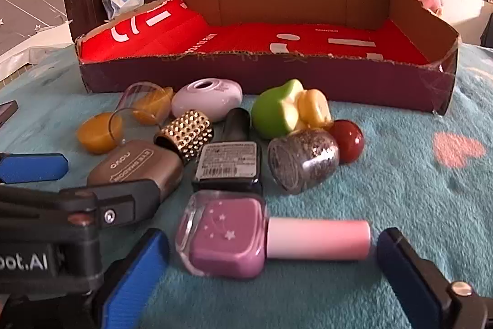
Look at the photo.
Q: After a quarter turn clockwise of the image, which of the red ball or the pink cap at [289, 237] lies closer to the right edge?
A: the red ball
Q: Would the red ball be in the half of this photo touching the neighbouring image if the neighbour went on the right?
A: yes
